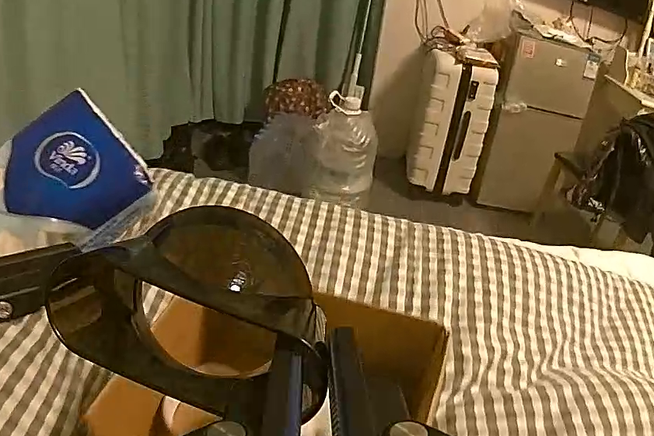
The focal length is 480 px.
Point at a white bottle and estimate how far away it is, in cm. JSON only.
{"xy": [342, 175], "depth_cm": 178.1}
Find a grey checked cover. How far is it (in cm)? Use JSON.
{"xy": [606, 372], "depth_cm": 42.3}
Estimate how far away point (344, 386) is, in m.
0.096
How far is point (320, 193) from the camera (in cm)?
183.9
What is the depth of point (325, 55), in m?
2.328
